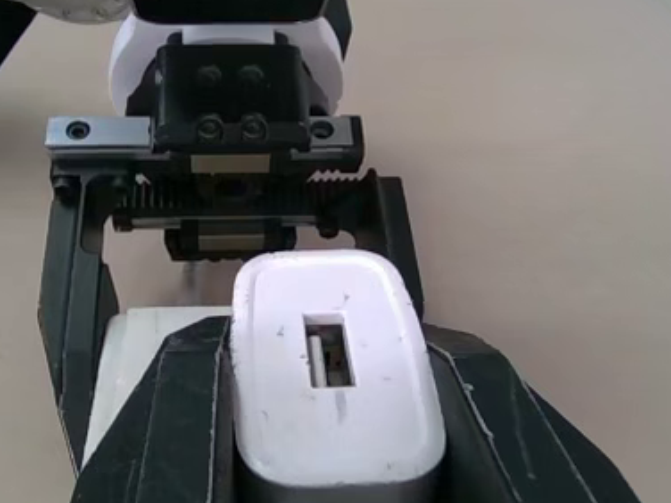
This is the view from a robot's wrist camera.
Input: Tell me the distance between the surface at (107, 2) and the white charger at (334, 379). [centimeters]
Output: 20.3 centimeters
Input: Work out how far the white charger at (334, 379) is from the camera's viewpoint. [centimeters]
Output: 8.0 centimeters from the camera.
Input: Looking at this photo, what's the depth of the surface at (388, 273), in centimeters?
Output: Around 9.1 centimeters.
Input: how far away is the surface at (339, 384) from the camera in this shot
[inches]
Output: Around 3.1 inches.
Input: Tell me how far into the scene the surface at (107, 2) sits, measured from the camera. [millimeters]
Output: Roughly 238 millimeters.
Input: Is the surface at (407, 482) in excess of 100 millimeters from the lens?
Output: no
